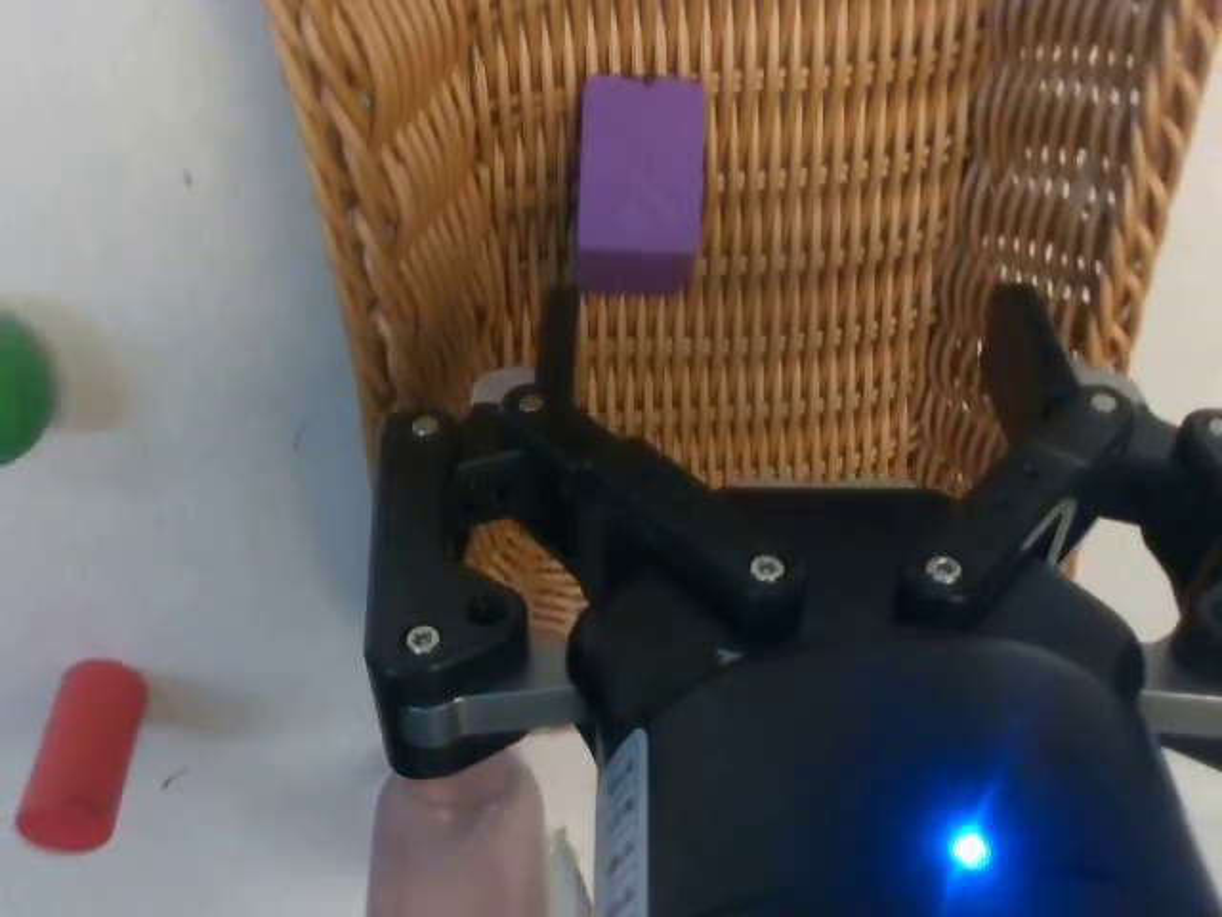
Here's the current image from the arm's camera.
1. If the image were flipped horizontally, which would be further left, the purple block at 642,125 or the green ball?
The purple block
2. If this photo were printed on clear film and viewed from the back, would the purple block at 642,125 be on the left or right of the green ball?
Left
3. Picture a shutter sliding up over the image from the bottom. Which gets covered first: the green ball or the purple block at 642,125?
The green ball
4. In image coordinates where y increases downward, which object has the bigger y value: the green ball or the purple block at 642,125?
The green ball
